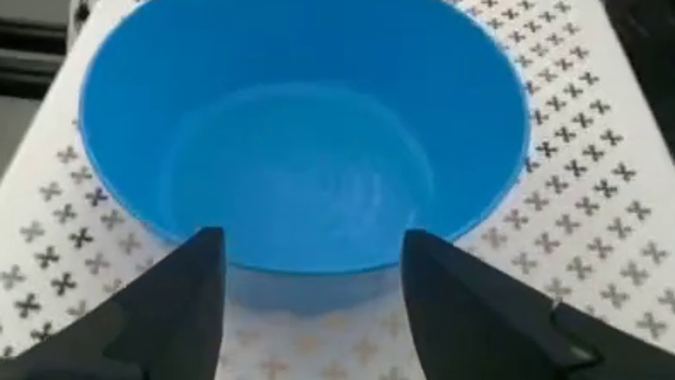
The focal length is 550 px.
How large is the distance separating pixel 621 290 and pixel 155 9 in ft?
0.543

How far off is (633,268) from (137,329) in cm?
16.6

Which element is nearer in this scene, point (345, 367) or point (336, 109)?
point (345, 367)

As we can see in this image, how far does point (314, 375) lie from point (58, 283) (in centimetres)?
8.0

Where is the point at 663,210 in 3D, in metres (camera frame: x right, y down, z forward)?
(0.107, 0.007, 0.198)

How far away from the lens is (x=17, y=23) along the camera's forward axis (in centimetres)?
45.7

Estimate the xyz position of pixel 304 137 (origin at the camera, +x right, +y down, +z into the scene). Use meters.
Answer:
(-0.012, -0.018, 0.188)

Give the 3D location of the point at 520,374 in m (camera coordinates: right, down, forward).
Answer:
(0.022, 0.022, 0.070)

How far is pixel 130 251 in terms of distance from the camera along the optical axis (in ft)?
0.546

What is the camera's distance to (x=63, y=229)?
6.64 inches

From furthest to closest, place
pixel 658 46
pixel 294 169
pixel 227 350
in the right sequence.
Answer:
1. pixel 658 46
2. pixel 294 169
3. pixel 227 350

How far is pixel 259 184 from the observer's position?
0.175 metres

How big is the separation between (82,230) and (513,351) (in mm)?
142

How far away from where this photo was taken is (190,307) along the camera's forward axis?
0.072m

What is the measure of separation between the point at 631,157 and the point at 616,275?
5.2 centimetres

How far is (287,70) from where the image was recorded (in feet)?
0.646

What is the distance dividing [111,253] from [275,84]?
0.082 m

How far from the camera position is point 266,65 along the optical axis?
0.194m

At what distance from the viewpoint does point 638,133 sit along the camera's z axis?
21.9cm

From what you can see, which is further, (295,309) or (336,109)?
(336,109)

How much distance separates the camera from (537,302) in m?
0.079

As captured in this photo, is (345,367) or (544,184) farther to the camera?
(544,184)

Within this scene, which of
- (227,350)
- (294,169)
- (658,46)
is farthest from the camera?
(658,46)
